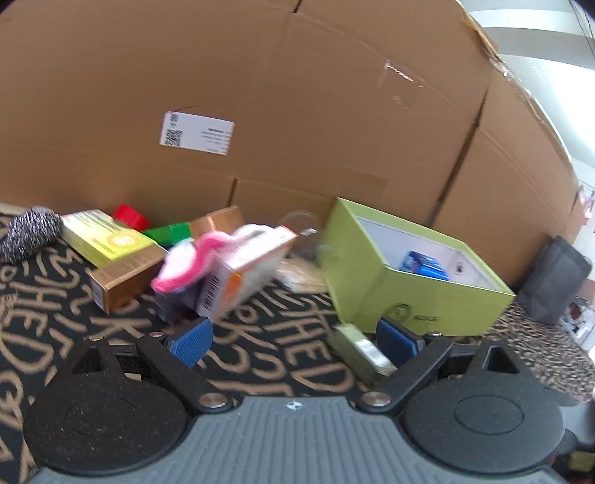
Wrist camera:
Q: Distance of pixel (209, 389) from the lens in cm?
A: The depth of pixel (209, 389) is 6.4 centimeters.
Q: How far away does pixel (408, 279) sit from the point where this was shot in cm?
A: As far as I can tell, pixel (408, 279) is 25.1 centimeters from the camera.
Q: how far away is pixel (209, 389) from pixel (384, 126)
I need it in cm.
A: The distance separating pixel (384, 126) and pixel (209, 389) is roughly 36.3 centimeters.
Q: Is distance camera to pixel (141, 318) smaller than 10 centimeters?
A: No
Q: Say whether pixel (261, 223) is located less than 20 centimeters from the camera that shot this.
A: No
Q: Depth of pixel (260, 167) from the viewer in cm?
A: Pixel (260, 167) lies at roughly 31.9 centimeters from the camera.
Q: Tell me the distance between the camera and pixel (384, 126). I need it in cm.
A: Along the camera's viewing axis, pixel (384, 126) is 32.8 centimeters out.
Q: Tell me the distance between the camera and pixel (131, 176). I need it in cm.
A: The picture puts pixel (131, 176) at a depth of 27.7 centimeters.
